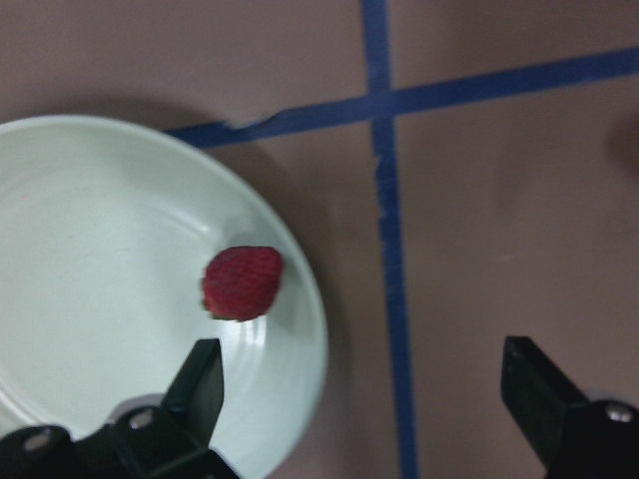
Give the depth of pixel (54, 259) relative to the camera. No need to be exact. Roughly 21 cm from the viewpoint.
Let me know the depth of pixel (268, 252). No need to be exact. It's roughly 19 cm from the lens.
If you measured straight from pixel (449, 450) to pixel (379, 358) with a ruler, what would you get? No need to be exact. Best guess: 7 cm.
Has pixel (379, 358) got more than 50 cm of space between it and the camera? Yes or no? No
Estimate depth: pixel (201, 147). No need to be exact. Estimated at 19 cm.
